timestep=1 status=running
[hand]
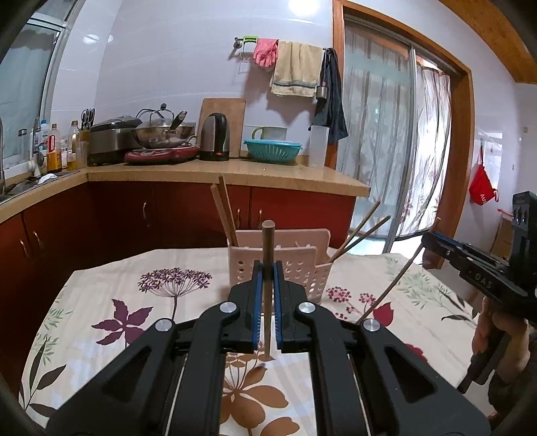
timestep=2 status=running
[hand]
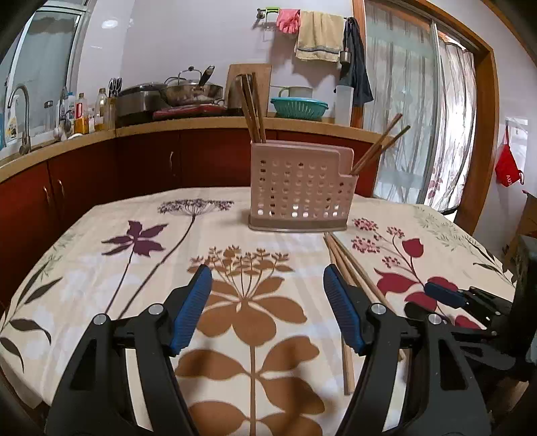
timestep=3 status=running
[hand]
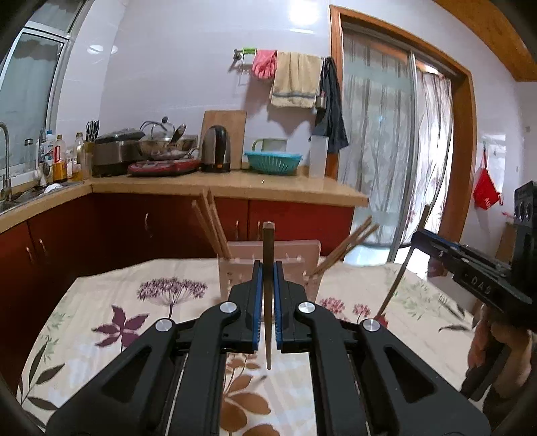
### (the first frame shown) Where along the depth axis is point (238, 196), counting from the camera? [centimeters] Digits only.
68.0

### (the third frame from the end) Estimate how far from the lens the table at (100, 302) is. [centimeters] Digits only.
29.0

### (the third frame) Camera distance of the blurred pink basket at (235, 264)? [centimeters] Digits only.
30.7

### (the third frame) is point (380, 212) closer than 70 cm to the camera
no

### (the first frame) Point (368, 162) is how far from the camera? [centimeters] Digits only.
139.3

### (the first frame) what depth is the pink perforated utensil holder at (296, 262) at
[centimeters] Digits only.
32.0

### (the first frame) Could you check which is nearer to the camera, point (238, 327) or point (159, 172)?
point (238, 327)

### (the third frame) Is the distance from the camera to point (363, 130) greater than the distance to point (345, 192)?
yes

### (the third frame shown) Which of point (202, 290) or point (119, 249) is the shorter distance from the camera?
point (202, 290)

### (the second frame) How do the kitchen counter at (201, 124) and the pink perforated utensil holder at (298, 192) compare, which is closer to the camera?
pink perforated utensil holder

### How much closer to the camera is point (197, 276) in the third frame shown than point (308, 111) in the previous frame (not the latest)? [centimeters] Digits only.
36.8

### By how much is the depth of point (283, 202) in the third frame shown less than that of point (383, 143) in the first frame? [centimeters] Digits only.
65.5

